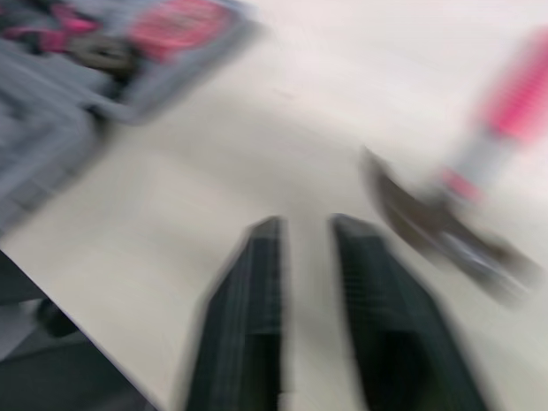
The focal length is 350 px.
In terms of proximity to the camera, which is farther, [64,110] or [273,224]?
[64,110]

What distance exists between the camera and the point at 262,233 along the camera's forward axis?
3.17 inches

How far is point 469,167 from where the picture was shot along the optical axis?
158mm

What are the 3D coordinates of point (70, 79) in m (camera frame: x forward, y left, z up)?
(0.206, 0.123, 0.076)

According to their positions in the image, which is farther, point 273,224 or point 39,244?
point 39,244

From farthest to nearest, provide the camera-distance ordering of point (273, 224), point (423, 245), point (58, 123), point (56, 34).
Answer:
point (56, 34) → point (58, 123) → point (423, 245) → point (273, 224)

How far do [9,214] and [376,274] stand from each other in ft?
0.57

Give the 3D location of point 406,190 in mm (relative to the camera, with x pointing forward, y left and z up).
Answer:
(155, -59, 7)

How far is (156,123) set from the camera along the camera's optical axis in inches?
7.78

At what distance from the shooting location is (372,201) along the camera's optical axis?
0.15 metres

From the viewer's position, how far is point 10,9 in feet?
0.86

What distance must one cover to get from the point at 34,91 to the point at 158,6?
0.11m

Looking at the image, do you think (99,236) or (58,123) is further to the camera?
(58,123)

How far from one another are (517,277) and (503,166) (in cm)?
5.6

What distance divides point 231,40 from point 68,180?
0.13 meters

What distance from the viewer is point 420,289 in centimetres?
6.7

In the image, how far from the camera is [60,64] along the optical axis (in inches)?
8.47

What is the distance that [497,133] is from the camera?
0.548 ft

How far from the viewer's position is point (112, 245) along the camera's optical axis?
0.15 m

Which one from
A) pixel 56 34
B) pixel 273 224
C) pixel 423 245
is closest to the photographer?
pixel 273 224

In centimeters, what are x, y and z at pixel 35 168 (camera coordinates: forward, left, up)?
(17.5, 12.2, 1.9)

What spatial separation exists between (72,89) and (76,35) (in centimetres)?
5.7
